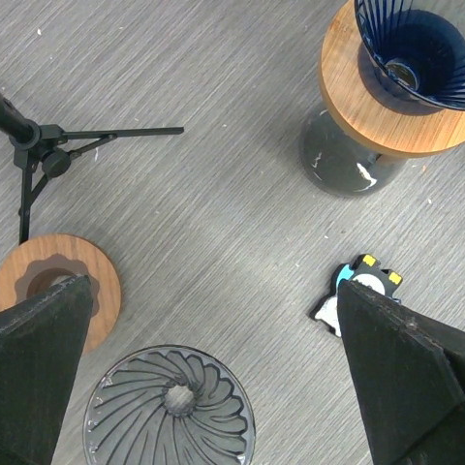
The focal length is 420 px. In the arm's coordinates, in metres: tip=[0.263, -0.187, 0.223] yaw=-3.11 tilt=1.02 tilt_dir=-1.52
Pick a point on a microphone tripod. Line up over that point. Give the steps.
Microphone tripod: at (38, 147)
Spot straight below the gripper: (224, 291)
Offset right in the image ≈ -0.133 m
Offset up in the image ≈ 0.102 m
Image right, in the arm's axes = (cos(yaw), sin(yaw)) = (cos(-3.11), sin(-3.11)) = (-1.000, -0.032)
Image up, in the arm's axes = (-sin(yaw), cos(yaw)) = (0.032, -1.000)
Move = offset right · image right + offset up · image up = -0.133 · (-1.000, -0.032) + 0.102 · (0.032, -1.000) = (0.136, -0.098) m
Goal = tip + move = (0.263, -0.187) + (0.136, -0.098) = (0.399, -0.285) m
Distance to move = √(0.136² + (-0.098)²) = 0.168 m
Lined up already (within 0.02 m)? 0.168 ≥ 0.02, so no
